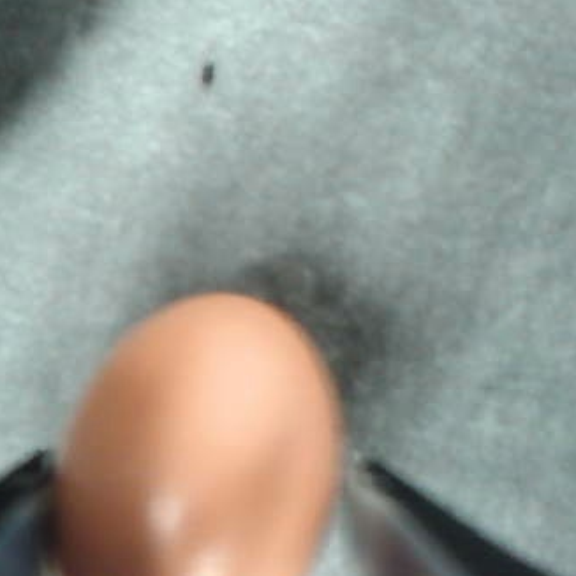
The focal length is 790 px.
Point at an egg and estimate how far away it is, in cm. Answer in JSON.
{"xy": [198, 478], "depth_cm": 10.5}
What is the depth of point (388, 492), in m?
0.114
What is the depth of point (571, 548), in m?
0.142
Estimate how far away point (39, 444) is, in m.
0.150
